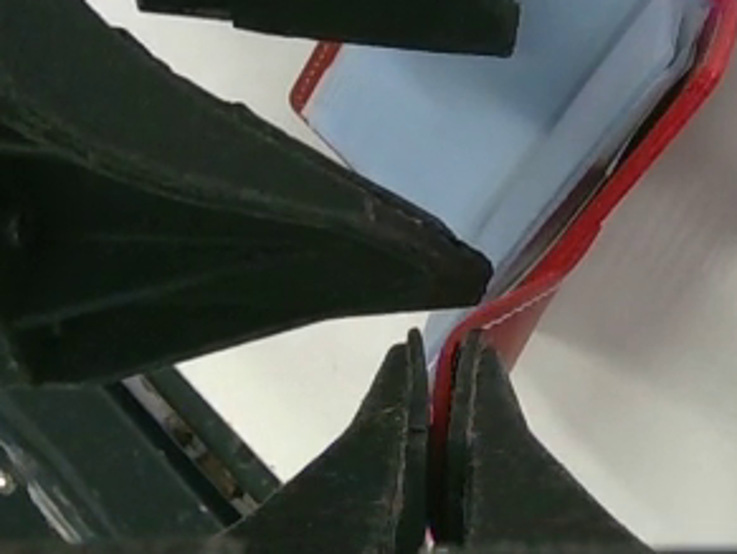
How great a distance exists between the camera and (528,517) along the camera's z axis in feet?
0.273

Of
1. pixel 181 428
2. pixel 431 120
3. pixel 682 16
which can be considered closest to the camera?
pixel 682 16

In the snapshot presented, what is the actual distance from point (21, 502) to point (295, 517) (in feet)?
1.212

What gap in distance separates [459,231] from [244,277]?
9.8 cm

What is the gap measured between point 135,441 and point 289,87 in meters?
0.152

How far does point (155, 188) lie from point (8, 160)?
0.88 inches

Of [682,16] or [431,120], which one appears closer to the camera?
[682,16]

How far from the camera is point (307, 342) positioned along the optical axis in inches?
12.15

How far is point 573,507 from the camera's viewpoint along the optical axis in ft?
0.279

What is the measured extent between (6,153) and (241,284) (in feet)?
0.156

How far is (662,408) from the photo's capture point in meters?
0.236

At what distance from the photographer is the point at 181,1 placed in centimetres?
20.3

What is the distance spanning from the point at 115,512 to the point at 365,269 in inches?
10.01

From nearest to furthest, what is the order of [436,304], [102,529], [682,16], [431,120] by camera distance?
[436,304], [682,16], [431,120], [102,529]

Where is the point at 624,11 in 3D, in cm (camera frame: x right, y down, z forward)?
(5.7, -5.9, 21.5)

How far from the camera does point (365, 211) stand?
0.154 metres

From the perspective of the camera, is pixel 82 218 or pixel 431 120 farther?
pixel 431 120

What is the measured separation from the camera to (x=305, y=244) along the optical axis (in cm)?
15.9

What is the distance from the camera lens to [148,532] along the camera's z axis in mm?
377

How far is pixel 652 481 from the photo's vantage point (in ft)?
0.794

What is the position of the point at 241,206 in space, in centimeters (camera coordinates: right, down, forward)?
(-1.7, -1.0, 13.9)

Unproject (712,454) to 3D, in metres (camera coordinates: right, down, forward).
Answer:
(0.082, 0.042, 0.230)

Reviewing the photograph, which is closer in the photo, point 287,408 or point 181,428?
point 287,408
